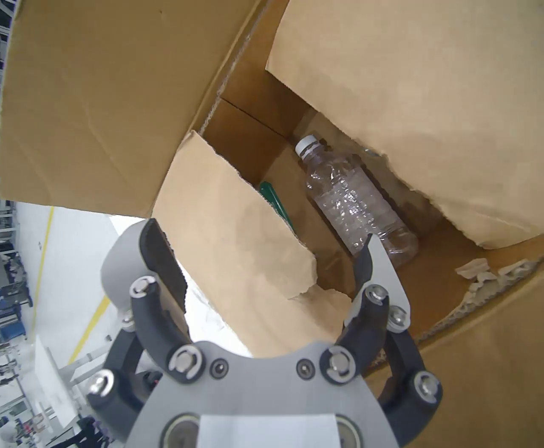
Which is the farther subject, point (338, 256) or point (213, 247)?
point (338, 256)

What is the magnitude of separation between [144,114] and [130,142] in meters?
0.029

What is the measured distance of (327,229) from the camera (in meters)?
0.287

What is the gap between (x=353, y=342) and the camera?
0.214ft

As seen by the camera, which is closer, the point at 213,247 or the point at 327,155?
the point at 213,247

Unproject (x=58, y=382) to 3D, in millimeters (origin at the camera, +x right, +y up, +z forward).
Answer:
(-1315, -998, 1138)

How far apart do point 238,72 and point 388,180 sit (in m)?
0.204

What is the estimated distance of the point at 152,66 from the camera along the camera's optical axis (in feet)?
0.482

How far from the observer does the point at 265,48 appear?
0.594ft

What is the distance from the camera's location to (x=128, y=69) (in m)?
0.140

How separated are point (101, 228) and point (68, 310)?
1.787 meters

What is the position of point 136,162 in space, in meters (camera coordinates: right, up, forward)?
(-0.125, 0.062, 0.193)

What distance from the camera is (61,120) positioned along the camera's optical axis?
138 millimetres

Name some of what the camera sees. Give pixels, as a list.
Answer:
- clear plastic bottle (357, 204)

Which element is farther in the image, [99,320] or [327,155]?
[99,320]

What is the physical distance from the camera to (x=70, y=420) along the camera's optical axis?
3.866ft

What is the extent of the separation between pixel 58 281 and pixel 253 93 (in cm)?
369.1

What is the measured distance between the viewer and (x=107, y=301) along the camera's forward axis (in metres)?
1.943
